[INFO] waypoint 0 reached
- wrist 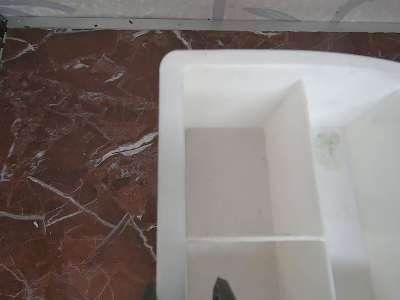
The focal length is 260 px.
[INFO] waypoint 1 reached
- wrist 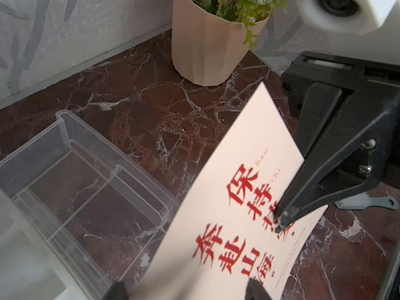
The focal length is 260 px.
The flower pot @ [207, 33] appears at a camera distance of 489 mm.
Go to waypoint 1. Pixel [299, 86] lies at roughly 184 mm from the camera.
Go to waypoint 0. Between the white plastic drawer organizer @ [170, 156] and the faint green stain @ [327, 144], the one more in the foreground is the white plastic drawer organizer.
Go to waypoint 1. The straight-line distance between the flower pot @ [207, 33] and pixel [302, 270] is 444 mm.
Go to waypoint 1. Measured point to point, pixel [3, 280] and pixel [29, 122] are 355 mm apart.
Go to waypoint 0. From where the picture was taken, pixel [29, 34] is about 406 mm away.
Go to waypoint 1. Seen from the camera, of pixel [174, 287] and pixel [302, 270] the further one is pixel [302, 270].
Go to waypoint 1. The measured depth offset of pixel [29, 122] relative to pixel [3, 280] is 279 mm.
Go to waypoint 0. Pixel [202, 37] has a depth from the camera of 421 mm.
